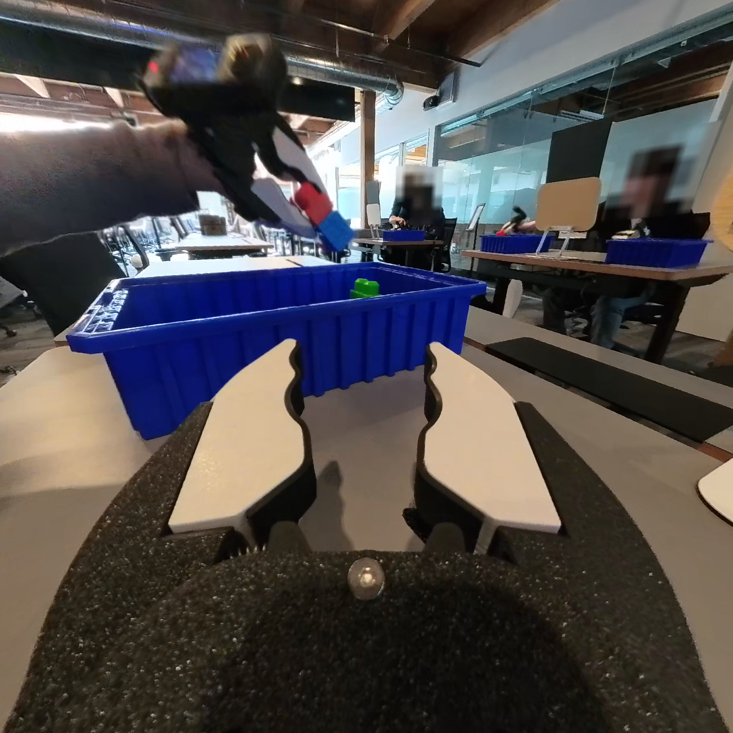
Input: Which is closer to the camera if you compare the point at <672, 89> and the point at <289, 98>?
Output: point at <672, 89>
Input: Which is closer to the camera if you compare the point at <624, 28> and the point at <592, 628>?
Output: point at <592, 628>
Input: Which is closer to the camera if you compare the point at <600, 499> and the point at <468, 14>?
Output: point at <600, 499>
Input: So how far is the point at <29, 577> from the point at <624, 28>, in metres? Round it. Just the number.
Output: 4.9
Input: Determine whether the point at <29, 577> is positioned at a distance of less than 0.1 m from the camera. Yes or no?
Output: No
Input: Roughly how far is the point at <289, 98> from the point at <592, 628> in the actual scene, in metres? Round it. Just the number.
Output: 5.9
